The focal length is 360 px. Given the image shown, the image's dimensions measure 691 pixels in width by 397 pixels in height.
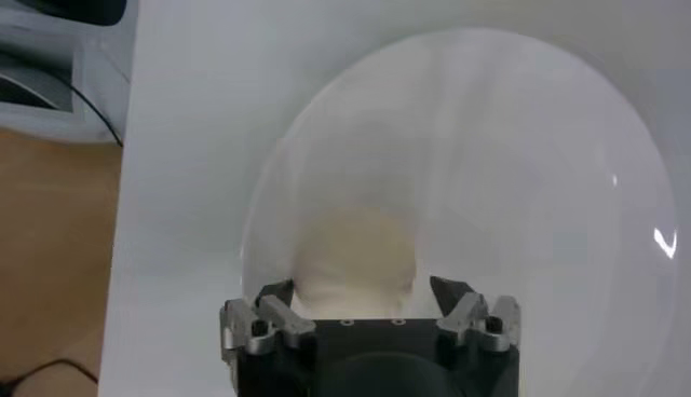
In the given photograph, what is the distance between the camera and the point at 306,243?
0.802 ft

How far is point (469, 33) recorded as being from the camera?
0.732 ft

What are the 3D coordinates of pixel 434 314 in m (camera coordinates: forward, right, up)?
(0.264, 0.064, -0.081)

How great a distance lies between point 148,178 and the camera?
0.725 feet

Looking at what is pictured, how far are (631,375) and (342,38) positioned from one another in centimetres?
33.7

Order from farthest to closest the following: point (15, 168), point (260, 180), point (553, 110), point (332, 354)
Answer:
1. point (15, 168)
2. point (553, 110)
3. point (260, 180)
4. point (332, 354)

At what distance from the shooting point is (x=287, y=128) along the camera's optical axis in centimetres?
23.3

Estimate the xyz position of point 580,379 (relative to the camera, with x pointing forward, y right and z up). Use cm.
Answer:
(27.5, 18.1, -13.6)

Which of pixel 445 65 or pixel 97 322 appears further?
pixel 97 322

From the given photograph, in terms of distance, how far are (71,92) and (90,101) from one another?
32 millimetres

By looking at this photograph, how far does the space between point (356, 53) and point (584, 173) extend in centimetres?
18.5

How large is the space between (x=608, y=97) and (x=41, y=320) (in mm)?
1258

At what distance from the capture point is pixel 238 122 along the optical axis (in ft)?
0.747

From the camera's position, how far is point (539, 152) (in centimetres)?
25.4

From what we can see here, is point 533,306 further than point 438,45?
Yes

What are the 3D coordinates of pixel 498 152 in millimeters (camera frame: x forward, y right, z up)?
(250, 106, 37)

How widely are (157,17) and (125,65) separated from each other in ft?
1.903

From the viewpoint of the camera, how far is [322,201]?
9.11 inches

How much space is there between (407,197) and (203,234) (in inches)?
5.38

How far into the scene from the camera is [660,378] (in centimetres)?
29.2

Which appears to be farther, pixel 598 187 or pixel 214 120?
pixel 598 187

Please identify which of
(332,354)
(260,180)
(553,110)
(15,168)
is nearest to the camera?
(332,354)

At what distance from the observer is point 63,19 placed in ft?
2.114
